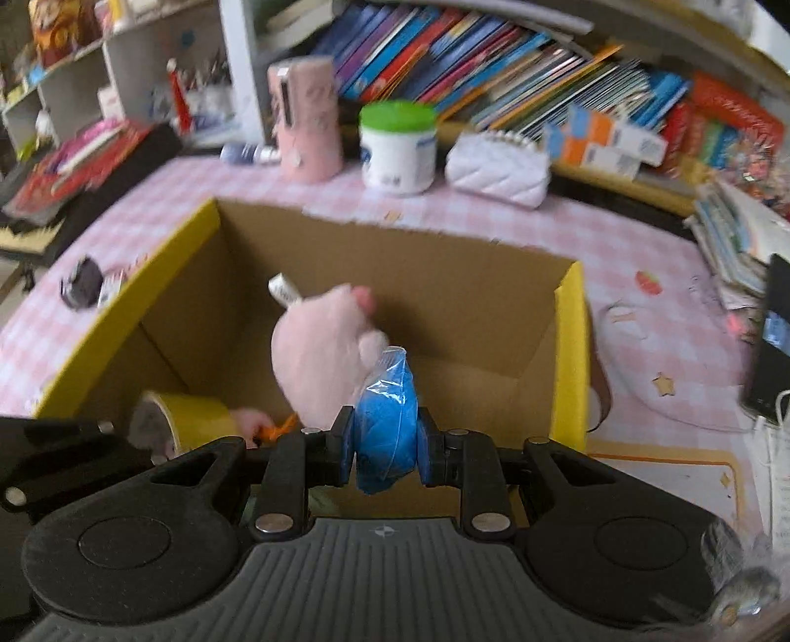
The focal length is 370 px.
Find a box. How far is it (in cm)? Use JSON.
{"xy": [599, 128], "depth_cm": 38.4}
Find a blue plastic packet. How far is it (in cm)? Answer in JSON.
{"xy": [385, 413], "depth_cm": 11.9}
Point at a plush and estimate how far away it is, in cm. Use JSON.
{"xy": [327, 346], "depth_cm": 20.6}
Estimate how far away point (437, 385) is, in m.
0.268
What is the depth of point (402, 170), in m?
0.407
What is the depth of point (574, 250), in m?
0.373
